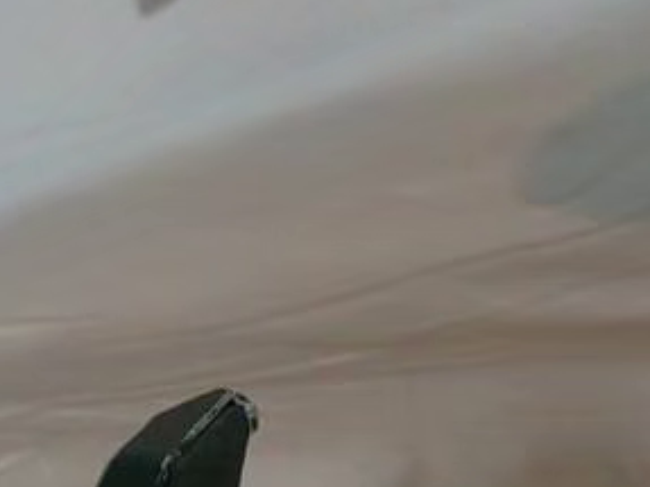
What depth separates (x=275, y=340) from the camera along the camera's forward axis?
205 mm

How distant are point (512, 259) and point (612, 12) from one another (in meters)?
0.052

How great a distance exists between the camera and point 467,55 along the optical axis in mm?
149

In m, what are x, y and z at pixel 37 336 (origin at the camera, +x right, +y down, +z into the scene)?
(-0.065, 0.021, 0.221)

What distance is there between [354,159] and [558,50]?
4.3 cm

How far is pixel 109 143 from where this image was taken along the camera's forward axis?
18.7 centimetres

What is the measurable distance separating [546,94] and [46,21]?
0.112 metres

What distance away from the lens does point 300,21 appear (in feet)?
0.529

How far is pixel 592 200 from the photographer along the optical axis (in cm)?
15.7

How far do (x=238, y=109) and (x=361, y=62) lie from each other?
2.7cm

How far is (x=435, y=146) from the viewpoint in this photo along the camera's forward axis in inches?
6.34

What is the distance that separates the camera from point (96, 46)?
191 millimetres

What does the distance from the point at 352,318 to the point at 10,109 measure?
0.083 m

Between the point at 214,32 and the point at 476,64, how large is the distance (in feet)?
0.167

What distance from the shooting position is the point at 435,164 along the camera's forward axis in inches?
6.42

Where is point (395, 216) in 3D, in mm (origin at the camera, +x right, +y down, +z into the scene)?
(13, -5, 172)

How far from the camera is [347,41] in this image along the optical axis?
15.7 cm

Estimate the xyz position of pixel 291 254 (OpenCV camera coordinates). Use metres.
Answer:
(-0.006, 0.002, 0.182)
